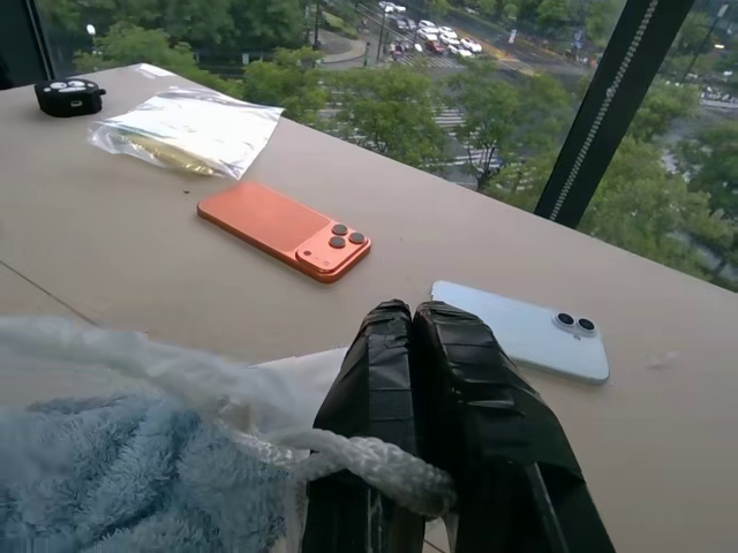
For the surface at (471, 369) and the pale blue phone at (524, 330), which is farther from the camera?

The pale blue phone at (524, 330).

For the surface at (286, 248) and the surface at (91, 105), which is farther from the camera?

The surface at (91, 105).

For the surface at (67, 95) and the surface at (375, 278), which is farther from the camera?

The surface at (67, 95).

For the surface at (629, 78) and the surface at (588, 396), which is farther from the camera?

The surface at (629, 78).

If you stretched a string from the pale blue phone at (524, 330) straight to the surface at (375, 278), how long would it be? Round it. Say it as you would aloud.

Thirteen centimetres.

